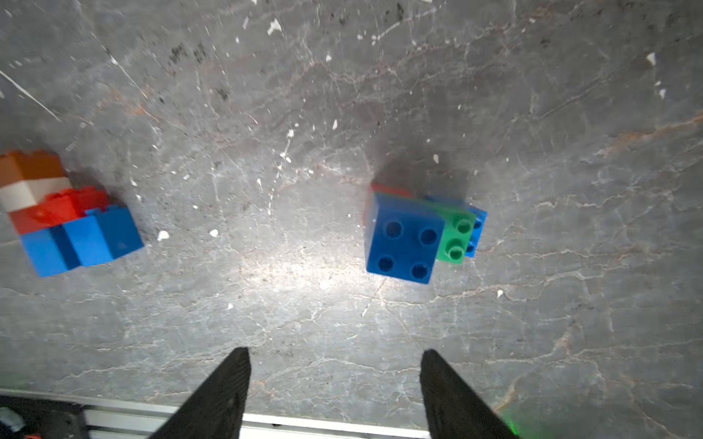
Identify the one nearer the gripper fingertips: the green studded plastic brick @ (460, 220) or the blue plastic leg brick @ (47, 244).
Answer:
the green studded plastic brick
